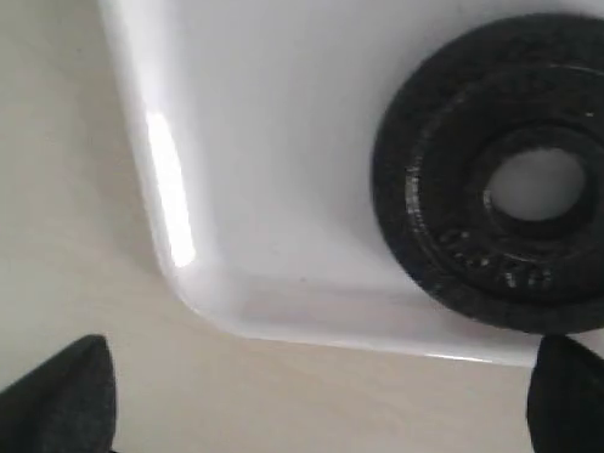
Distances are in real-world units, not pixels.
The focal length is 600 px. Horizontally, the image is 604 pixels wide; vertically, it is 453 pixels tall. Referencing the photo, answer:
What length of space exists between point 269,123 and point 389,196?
45mm

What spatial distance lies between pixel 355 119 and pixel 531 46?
0.053 meters

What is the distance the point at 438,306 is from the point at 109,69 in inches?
5.15

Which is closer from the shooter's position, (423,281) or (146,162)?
(423,281)

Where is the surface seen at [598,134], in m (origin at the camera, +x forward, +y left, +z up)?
(0.153, -0.077, 0.024)

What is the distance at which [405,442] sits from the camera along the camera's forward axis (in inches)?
8.95

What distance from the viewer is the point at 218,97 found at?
7.38 inches

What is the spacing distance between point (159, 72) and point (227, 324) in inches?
3.52

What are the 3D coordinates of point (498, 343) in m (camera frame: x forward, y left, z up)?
(0.192, -0.064, -0.038)

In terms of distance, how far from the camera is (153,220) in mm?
213

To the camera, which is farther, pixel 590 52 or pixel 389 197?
pixel 389 197

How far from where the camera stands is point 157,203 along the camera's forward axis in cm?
20.9

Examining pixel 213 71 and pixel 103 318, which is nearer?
pixel 213 71

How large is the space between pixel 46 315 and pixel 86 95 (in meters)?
0.096

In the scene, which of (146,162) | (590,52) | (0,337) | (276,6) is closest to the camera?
(590,52)

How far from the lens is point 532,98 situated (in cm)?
15.2

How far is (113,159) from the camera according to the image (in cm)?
20.7

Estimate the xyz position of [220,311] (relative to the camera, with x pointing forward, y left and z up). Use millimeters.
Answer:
(217, 29, -31)

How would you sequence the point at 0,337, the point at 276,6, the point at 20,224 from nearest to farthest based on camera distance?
1. the point at 276,6
2. the point at 20,224
3. the point at 0,337

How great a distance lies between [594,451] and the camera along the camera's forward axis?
0.318 ft

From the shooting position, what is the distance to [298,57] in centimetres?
17.5

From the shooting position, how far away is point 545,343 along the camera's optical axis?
0.116m

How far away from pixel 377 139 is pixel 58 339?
16.1 cm
